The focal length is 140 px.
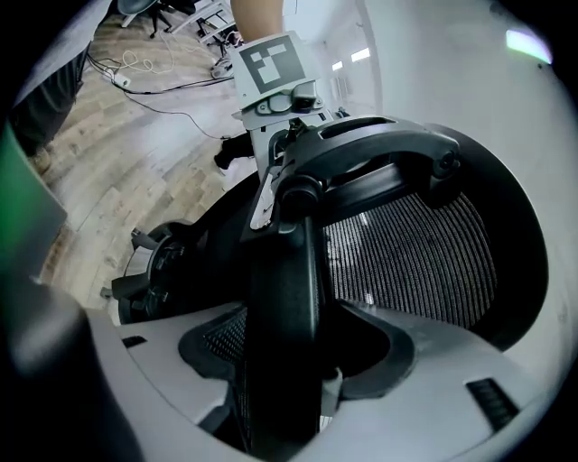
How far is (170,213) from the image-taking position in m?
0.990

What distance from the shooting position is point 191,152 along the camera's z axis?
4.144 ft

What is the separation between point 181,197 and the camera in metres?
1.126

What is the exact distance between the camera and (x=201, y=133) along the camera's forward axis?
140.3 centimetres

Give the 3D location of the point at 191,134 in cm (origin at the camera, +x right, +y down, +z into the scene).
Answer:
(-120.5, -118.7, 125.0)

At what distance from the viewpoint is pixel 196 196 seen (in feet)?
4.260

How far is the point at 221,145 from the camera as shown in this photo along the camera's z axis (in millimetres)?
1781

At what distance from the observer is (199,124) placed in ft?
4.422

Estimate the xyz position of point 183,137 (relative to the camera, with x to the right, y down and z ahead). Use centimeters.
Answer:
(-121.8, -107.7, 114.1)

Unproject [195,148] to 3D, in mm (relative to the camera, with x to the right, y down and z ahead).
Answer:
(-1153, -1014, 1315)

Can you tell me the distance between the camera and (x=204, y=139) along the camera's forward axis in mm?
1451

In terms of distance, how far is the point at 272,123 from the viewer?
0.485 ft

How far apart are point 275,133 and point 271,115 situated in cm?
2.5
